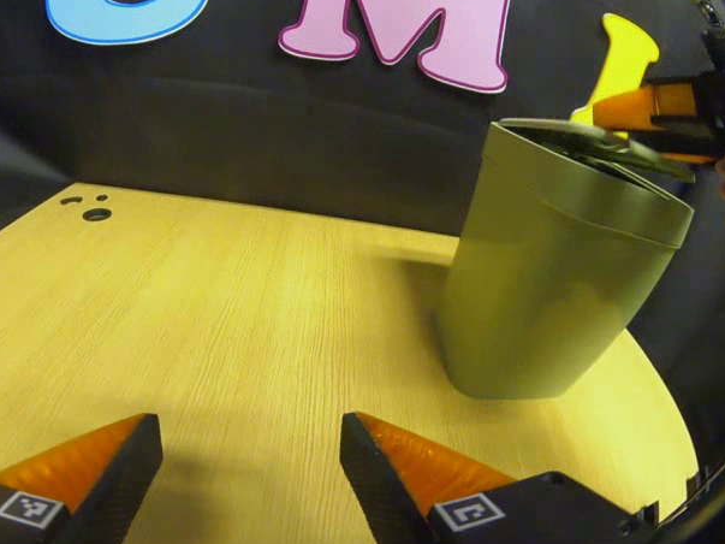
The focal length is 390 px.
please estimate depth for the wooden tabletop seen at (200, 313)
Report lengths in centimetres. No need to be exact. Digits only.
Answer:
43
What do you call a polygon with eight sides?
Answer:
An octagon
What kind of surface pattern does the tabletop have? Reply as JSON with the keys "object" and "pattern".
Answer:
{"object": "tabletop", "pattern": "wood grain"}
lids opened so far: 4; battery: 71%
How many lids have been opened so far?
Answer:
Four lids have been opened so far.
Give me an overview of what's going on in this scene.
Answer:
An olive-green container with a partly open lid stands on a pale wooden table, and an orange and black gripper is at its lid. Two more orange and black fingers are in the foreground, over the table. Behind it all is a black backdrop with colourful letter cut-outs.
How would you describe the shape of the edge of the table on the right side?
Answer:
The table's edge on the right is curved.
